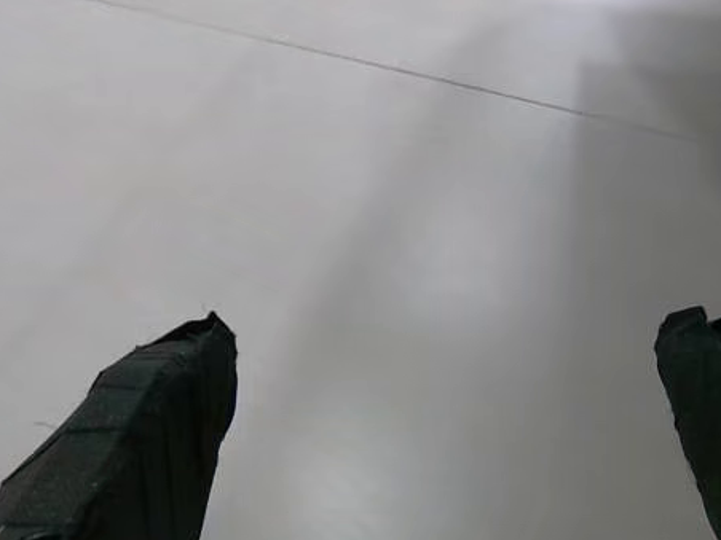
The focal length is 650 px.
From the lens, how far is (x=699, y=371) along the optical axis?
0.087 m

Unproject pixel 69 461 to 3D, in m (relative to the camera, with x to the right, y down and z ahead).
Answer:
(-0.030, 0.020, 0.069)

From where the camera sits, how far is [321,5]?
2.395ft

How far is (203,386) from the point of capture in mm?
88

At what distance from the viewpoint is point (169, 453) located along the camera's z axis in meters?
0.079

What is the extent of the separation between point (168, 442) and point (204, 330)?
0.026 m

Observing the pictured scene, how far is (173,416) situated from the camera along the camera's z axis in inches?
3.09

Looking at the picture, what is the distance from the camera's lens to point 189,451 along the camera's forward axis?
8.4cm

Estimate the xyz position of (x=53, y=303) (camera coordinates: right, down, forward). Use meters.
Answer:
(-0.253, 0.028, 0.547)

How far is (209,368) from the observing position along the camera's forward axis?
0.092 metres

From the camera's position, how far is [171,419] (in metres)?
0.078

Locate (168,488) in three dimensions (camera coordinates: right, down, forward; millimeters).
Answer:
(-23, 27, 80)

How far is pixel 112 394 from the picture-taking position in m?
0.078
